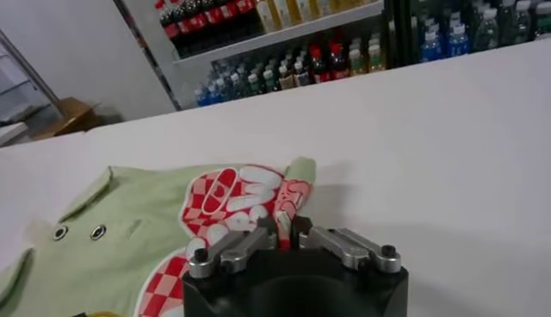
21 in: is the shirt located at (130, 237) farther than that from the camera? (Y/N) N
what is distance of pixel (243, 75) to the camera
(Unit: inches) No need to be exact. Depth: 51 in.
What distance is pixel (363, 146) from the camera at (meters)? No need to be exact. Somewhere near 0.26 m.
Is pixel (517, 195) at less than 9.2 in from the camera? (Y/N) Y
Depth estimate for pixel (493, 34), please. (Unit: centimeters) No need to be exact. Somewhere near 88 cm.
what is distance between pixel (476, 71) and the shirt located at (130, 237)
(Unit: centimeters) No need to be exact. I'd say 38 cm.
